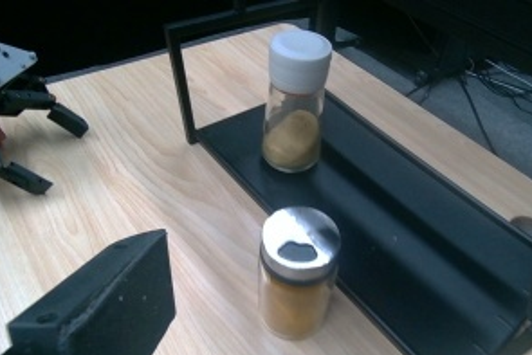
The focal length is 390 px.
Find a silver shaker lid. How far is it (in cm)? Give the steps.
Location: (300, 231)
Edge pixels: (262, 245), (339, 245)
Apparent size = 339 - 262 = 77 px
Real size ≈ 5.3 cm
Distance = focal length * real size / apparent size = 390 * 5.3 / 77 = 26.8 cm
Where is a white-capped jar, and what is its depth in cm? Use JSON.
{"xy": [294, 100], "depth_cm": 37.4}
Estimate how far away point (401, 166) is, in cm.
46.8
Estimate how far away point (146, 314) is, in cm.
7.9
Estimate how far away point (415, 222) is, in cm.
41.2
